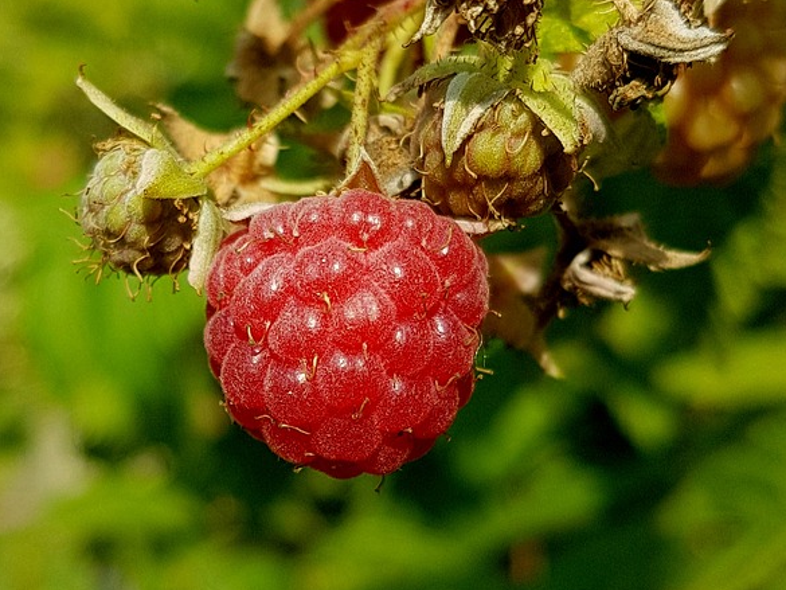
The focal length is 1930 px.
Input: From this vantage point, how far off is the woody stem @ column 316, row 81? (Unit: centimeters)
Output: Roughly 12.6 cm.
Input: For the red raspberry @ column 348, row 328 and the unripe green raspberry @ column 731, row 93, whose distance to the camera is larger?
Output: The unripe green raspberry, I'd say.
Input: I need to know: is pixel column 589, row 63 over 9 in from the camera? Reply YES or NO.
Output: NO
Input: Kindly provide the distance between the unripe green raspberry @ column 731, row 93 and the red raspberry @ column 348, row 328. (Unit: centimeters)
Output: 4.0 cm or so.
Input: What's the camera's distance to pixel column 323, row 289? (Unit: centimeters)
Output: The camera is 12.5 cm from pixel column 323, row 289.
